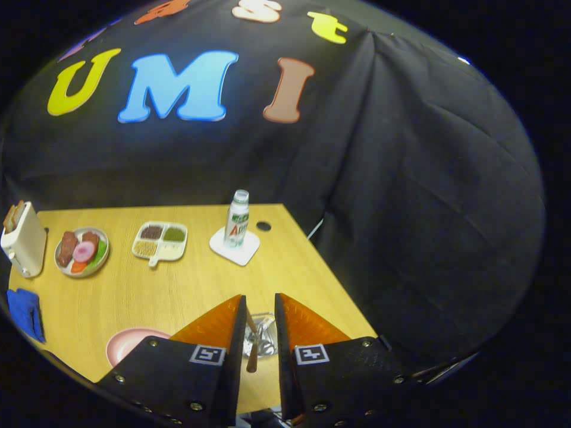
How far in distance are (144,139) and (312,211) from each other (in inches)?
31.48

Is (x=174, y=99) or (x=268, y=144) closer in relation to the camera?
(x=174, y=99)

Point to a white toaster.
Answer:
(23, 239)

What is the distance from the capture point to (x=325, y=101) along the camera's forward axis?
0.615m

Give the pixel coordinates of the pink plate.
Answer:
(130, 345)

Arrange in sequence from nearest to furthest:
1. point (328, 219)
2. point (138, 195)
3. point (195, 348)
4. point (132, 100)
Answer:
1. point (195, 348)
2. point (132, 100)
3. point (138, 195)
4. point (328, 219)

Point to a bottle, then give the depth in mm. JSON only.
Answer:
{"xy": [237, 218], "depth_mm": 486}

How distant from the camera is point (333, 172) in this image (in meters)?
0.815

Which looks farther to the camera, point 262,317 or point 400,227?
point 400,227

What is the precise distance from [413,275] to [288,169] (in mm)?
717

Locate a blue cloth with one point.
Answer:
[25, 312]

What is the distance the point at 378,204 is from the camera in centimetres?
69.6

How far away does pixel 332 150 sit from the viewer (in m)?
0.751

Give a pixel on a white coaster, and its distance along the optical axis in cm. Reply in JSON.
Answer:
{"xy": [234, 248], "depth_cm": 55.6}

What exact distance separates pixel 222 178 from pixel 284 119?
34.6 cm

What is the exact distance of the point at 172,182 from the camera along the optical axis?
1.952ft

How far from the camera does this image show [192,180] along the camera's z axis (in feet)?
2.064

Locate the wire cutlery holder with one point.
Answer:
(266, 335)

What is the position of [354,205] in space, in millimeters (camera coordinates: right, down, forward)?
(296, -40, 780)

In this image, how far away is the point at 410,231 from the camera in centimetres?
60.1

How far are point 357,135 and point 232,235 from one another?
2.219ft

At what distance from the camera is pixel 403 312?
0.591 meters

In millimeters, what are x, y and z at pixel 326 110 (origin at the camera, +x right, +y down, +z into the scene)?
(175, -467, 638)
